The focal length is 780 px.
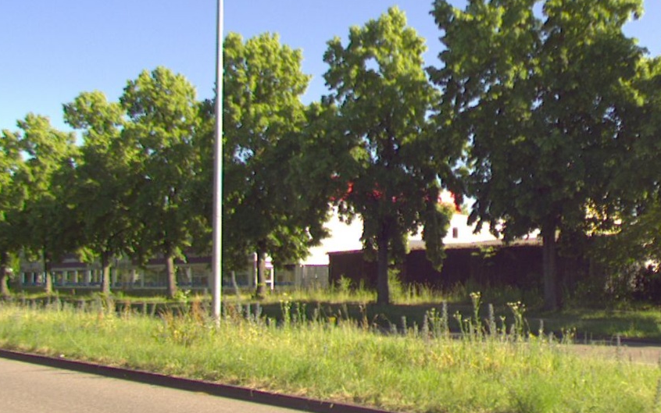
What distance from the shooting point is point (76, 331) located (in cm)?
1756

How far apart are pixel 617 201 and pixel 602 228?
903 centimetres

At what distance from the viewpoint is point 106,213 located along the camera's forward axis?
5269cm

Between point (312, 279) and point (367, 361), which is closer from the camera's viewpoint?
point (367, 361)

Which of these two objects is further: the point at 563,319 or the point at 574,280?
the point at 574,280

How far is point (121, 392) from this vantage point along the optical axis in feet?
36.0

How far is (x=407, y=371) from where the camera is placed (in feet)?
32.4

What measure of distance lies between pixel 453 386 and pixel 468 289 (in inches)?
1211

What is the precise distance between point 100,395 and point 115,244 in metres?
52.3

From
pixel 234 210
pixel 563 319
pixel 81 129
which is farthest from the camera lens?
pixel 81 129

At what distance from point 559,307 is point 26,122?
53180 mm

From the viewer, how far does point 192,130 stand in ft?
177

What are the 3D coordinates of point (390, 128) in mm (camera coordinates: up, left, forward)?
(3497, -2835, 36337)

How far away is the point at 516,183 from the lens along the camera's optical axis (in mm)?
28313

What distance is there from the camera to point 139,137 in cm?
5081

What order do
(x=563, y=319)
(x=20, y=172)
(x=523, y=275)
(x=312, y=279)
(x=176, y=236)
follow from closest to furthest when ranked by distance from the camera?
(x=563, y=319), (x=523, y=275), (x=176, y=236), (x=312, y=279), (x=20, y=172)

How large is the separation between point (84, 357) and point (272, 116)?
32.6m

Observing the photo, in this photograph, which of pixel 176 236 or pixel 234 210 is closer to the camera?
pixel 234 210

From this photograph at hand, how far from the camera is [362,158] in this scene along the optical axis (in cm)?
3734

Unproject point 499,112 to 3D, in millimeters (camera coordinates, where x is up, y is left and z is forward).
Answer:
(3550, -6581, 29955)

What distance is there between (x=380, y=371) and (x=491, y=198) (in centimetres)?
2567

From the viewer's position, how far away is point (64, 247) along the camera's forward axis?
5850 cm

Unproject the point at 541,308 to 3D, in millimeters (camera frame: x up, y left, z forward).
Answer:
(-4608, -9862, 35260)
